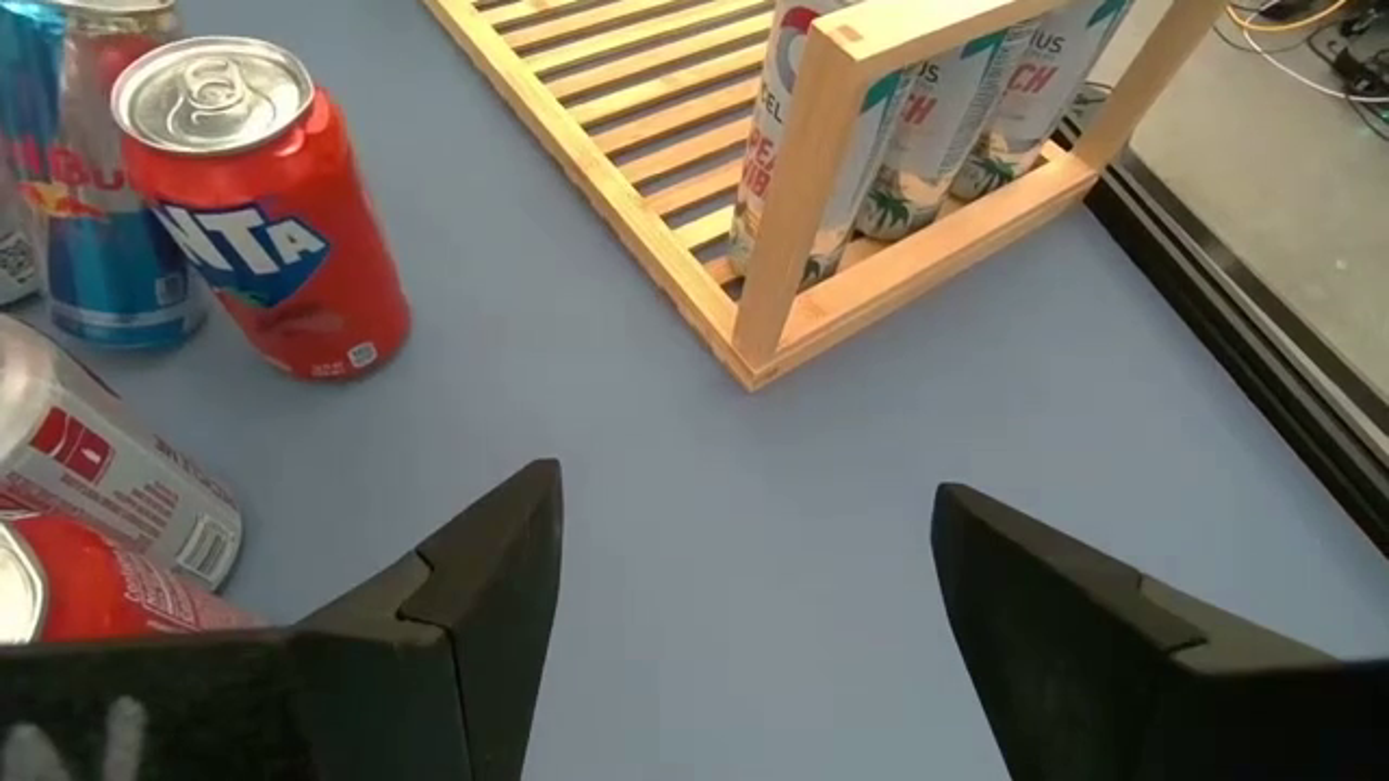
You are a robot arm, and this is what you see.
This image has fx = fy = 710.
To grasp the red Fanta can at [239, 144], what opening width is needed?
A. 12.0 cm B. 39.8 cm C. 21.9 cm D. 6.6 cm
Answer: D
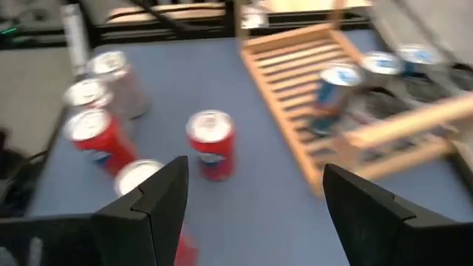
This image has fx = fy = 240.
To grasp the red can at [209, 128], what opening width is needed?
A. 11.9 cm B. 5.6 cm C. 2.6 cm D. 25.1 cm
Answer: B
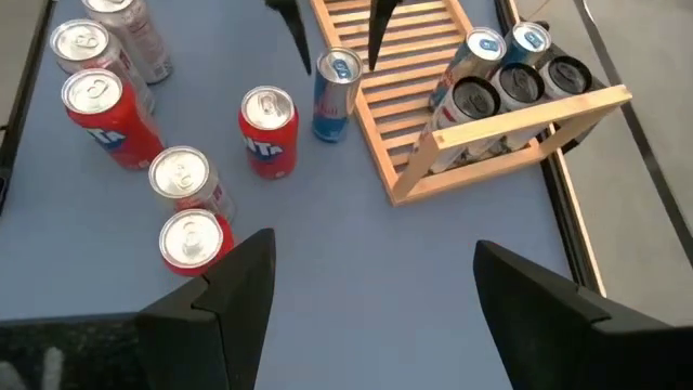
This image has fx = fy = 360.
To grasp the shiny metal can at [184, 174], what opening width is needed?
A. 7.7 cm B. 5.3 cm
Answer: B
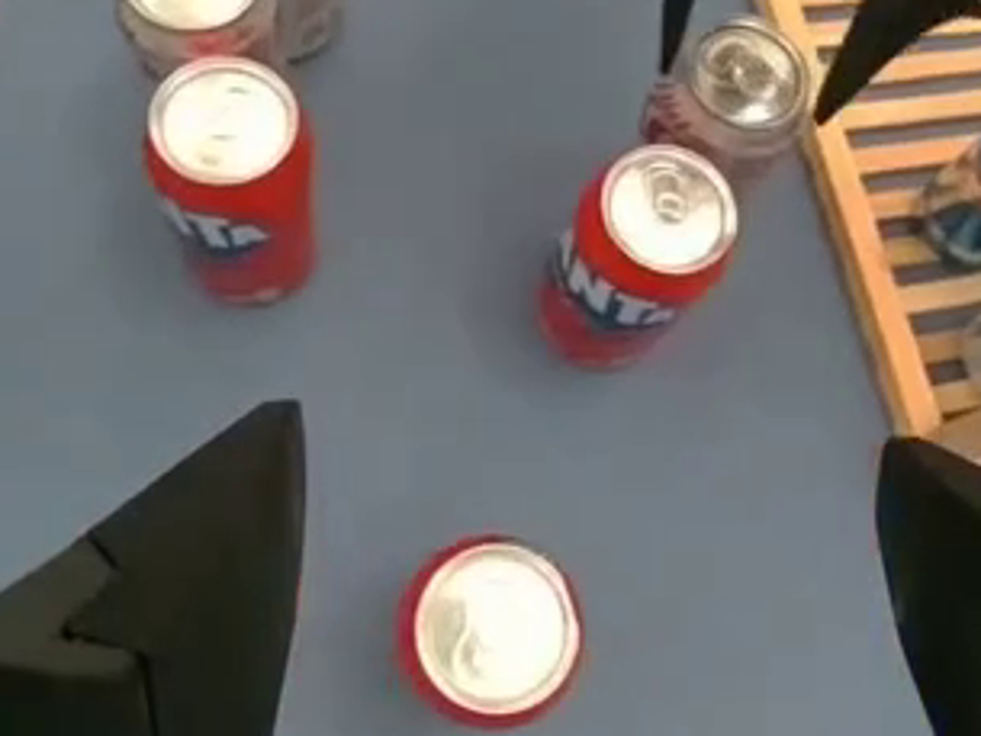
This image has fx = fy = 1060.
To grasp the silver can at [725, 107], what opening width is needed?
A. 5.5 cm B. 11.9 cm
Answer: A
